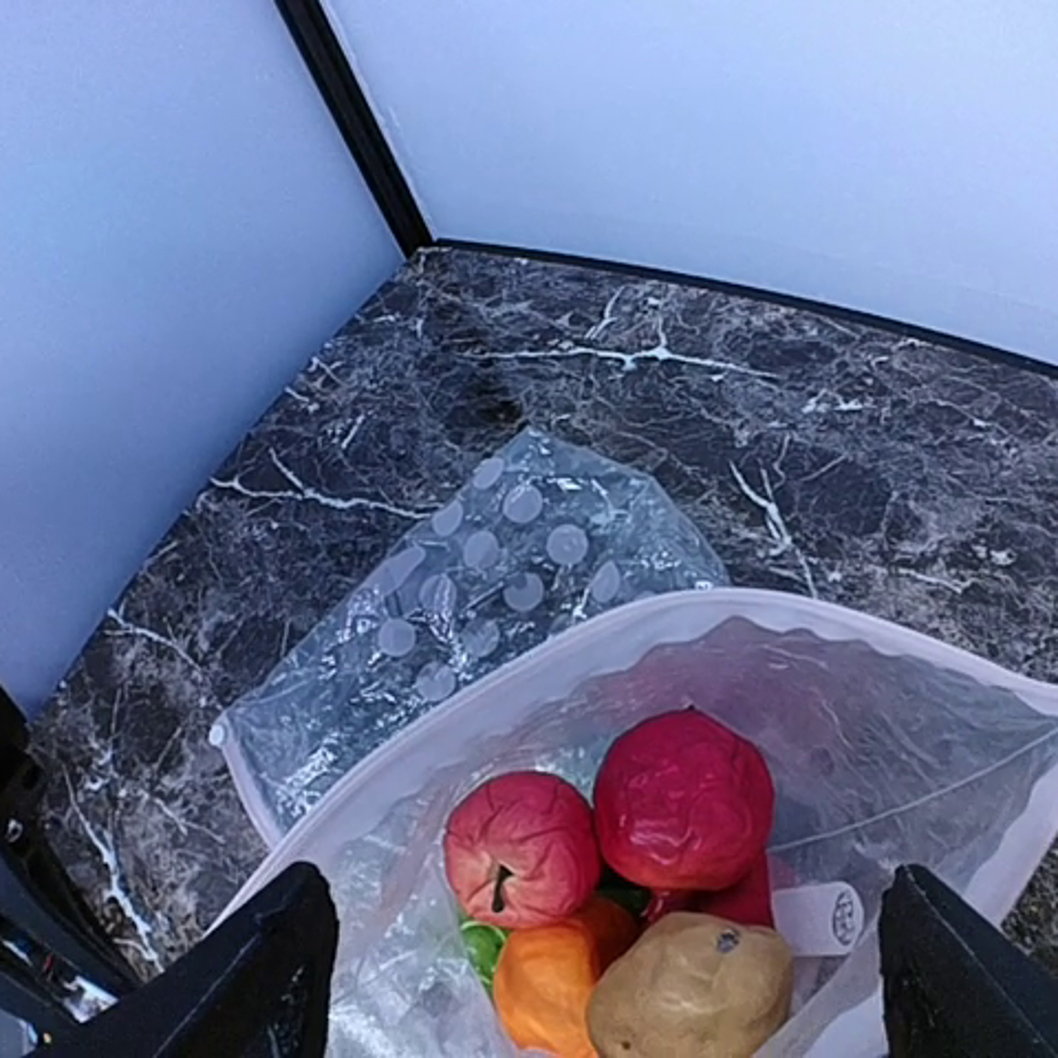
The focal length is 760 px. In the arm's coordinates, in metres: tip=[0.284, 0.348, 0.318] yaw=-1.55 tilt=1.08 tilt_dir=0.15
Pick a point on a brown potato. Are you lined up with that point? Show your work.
Brown potato: at (702, 990)
Spot straight below the gripper: (714, 960)
Offset right in the picture ≈ -0.004 m
Offset up in the picture ≈ -0.010 m
Picture right, in the arm's axes = (cos(yaw), sin(yaw)) = (cos(-1.55), sin(-1.55)) = (0.021, -1.000)
Picture up, in the arm's axes = (-sin(yaw), cos(yaw)) = (1.000, 0.021)
Move = offset right · picture right + offset up · picture up = -0.004 · (0.021, -1.000) + (-0.010) · (1.000, 0.021) = (-0.010, 0.004) m
New position = tip + move = (0.284, 0.348) + (-0.010, 0.004) = (0.274, 0.352) m
Length of the move = √((-0.010)² + 0.004²) = 0.011 m
Lined up (within 0.02 m)? 0.011 < 0.02, so yes
